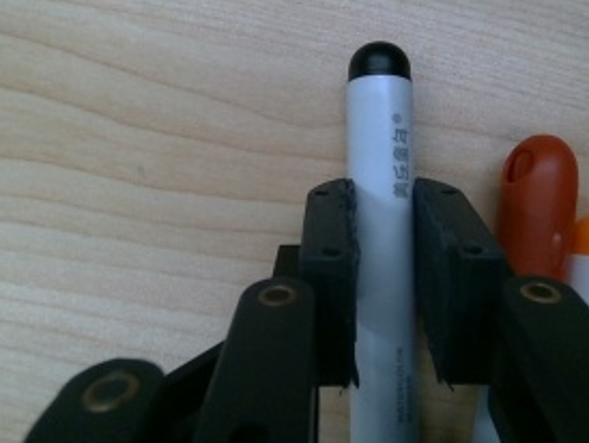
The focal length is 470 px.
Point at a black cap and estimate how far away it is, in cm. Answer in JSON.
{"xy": [379, 61], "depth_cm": 8.7}
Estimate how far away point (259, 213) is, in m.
0.113
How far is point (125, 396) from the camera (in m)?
0.054
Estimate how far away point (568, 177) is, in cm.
10.1
